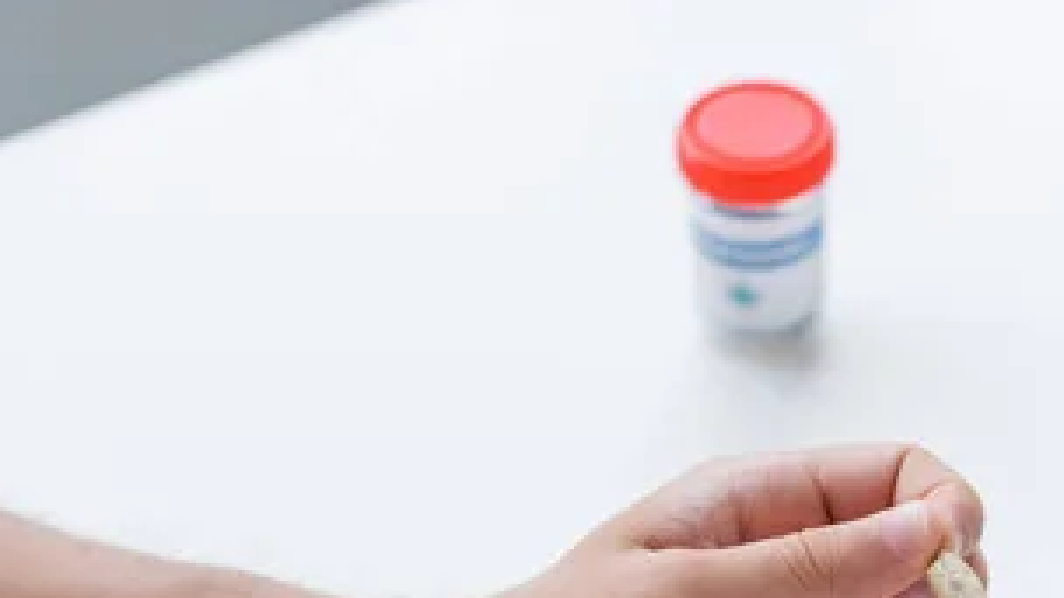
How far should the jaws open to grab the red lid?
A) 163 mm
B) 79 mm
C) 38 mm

C

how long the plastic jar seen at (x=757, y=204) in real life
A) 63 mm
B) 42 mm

A

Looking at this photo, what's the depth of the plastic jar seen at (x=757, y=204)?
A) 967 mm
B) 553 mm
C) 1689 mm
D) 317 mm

A

